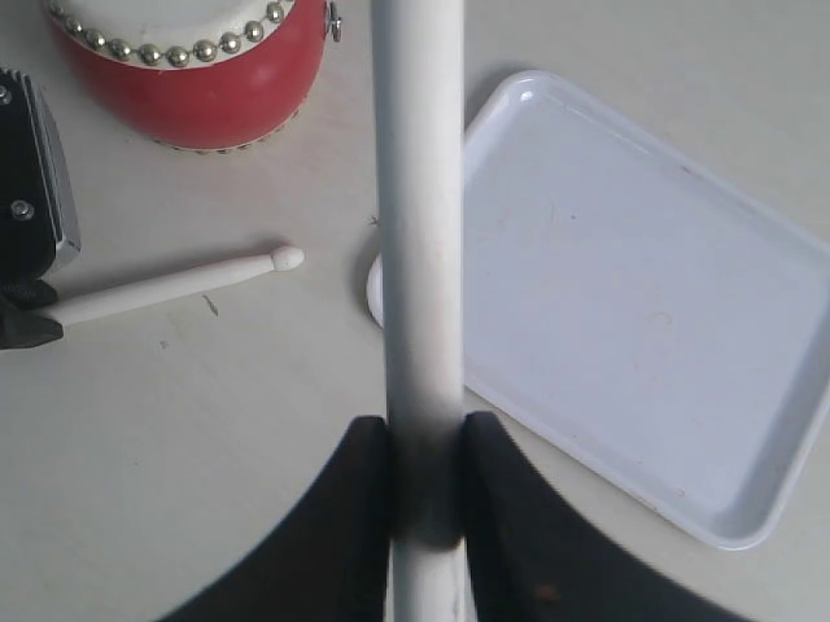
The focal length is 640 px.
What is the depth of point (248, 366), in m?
0.355
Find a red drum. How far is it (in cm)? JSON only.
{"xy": [202, 74], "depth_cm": 29.3}
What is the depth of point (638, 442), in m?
0.366
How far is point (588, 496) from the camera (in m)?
0.358
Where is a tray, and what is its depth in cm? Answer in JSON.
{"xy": [646, 323], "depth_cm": 38.2}
